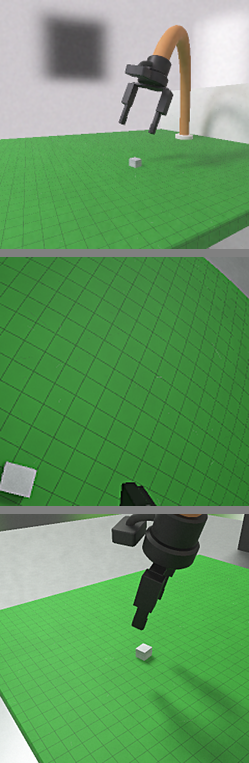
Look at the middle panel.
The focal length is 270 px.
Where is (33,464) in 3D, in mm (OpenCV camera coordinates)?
(-79, 72, 218)

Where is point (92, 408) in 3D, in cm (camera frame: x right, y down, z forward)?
(-3.0, 2.6, 25.6)

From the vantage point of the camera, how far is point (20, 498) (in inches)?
8.10

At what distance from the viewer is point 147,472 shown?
0.877ft

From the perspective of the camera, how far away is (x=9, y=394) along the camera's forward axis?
0.224 m

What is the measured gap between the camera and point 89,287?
290 mm

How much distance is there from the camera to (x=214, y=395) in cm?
33.5

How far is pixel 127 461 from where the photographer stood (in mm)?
260

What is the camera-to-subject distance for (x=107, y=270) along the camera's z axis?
309 millimetres

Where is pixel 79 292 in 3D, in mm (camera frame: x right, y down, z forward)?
(-45, -98, 283)

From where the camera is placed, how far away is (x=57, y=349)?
0.255m

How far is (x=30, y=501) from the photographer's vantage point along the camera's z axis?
0.685 feet
